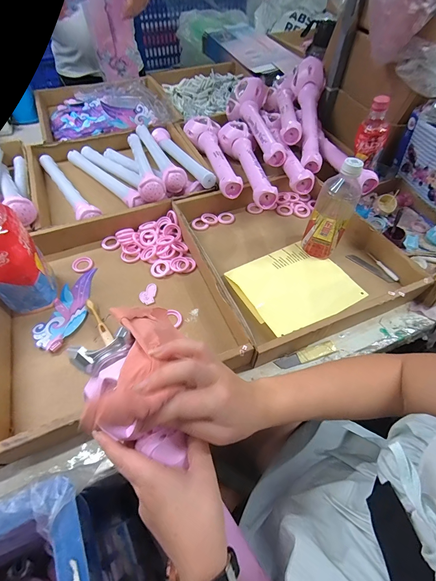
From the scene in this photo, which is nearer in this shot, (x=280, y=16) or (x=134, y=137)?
(x=134, y=137)

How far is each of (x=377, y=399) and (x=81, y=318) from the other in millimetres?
443

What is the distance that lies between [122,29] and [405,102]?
0.827m

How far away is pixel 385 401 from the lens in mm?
322

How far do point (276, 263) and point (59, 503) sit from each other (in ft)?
1.516

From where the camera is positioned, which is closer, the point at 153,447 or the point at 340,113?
the point at 153,447

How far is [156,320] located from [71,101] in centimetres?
94.6

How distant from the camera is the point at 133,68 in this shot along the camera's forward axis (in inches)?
36.96

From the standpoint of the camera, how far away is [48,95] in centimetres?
90.3

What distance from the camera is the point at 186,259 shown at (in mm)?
557

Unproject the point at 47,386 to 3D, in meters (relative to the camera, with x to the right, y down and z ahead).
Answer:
(-0.251, 0.141, 0.419)

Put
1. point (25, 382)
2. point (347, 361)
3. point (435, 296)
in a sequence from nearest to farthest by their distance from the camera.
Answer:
point (347, 361) < point (25, 382) < point (435, 296)

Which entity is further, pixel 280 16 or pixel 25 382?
pixel 280 16

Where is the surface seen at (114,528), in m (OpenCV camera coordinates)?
(-0.146, 0.334, 0.399)

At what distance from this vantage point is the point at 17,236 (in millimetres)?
407

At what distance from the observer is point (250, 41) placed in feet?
3.654

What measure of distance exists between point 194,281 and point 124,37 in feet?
2.848

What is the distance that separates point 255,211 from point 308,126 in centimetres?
24.2

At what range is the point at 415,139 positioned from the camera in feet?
1.985

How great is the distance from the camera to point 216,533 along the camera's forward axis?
233 millimetres

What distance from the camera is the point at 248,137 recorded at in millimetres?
719

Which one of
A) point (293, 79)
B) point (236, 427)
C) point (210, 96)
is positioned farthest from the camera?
point (210, 96)

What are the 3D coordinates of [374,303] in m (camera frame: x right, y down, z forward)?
(0.250, 0.020, 0.455)
